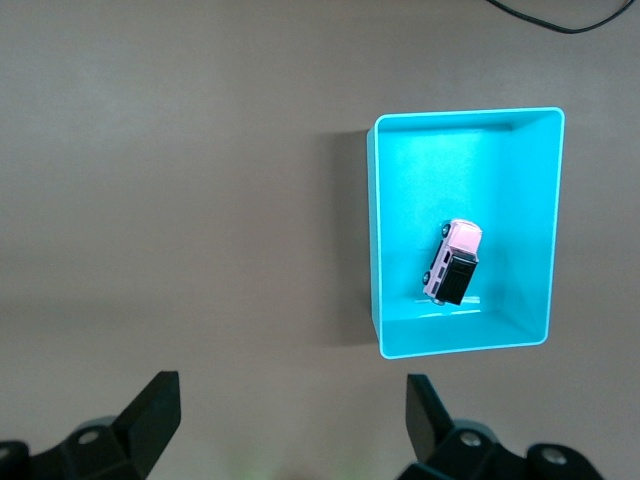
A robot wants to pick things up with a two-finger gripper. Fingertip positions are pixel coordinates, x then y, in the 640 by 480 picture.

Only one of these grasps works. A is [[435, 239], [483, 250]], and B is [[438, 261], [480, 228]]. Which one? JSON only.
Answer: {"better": "A", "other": "finger_hits_object"}

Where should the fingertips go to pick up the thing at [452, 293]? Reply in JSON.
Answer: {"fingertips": [[424, 255], [476, 273]]}

